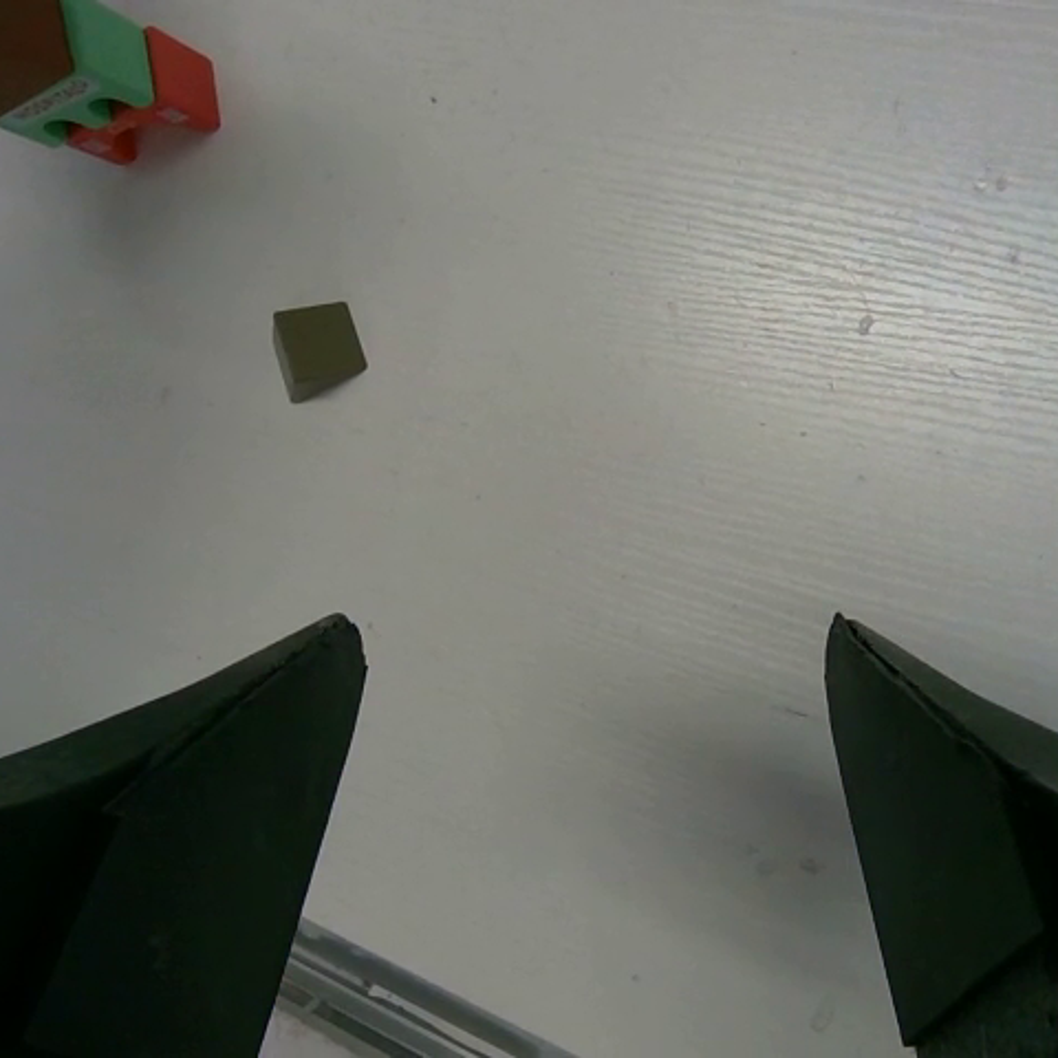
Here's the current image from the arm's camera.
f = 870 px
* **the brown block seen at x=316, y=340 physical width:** 3.0 cm.
